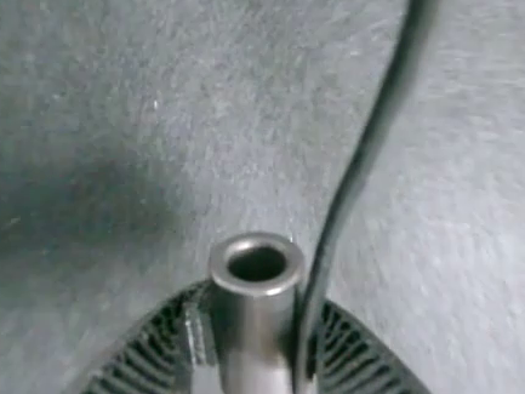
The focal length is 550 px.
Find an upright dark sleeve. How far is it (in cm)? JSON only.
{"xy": [255, 320], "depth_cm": 10.9}
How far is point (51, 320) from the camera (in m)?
0.177
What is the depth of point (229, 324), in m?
0.112
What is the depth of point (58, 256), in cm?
17.5
